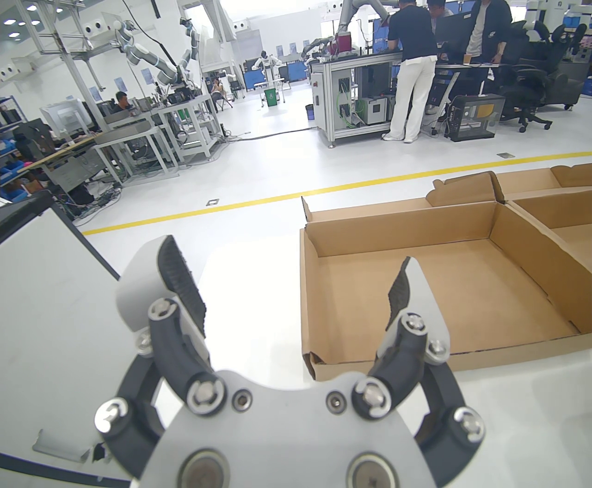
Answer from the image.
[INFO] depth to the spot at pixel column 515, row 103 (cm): 240.1
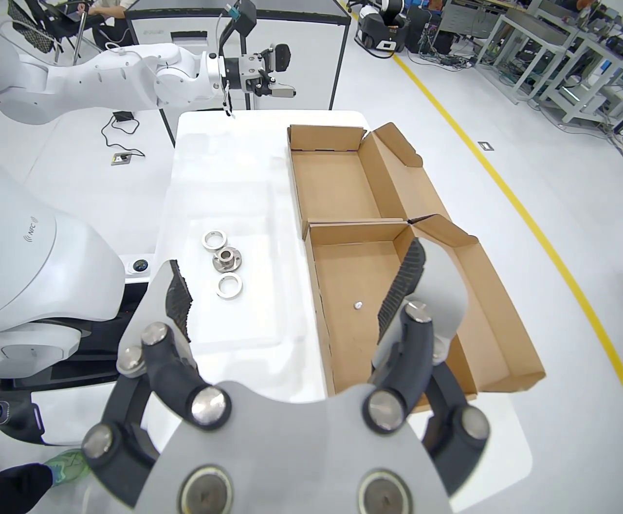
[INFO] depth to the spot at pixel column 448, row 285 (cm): 8.4
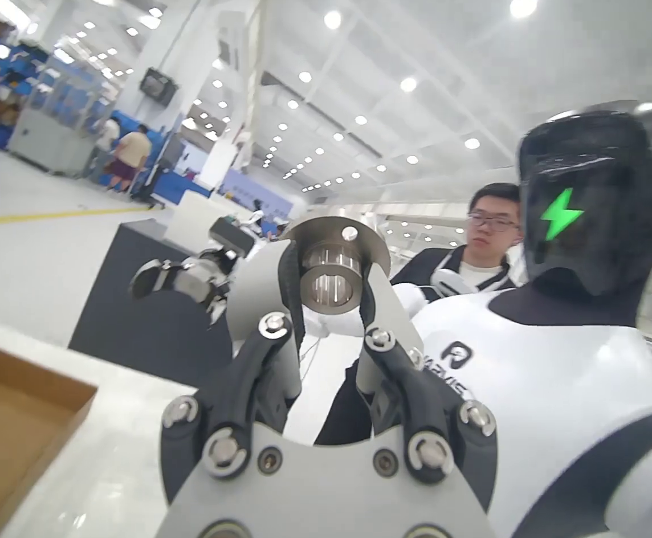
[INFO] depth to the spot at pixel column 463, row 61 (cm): 436.6
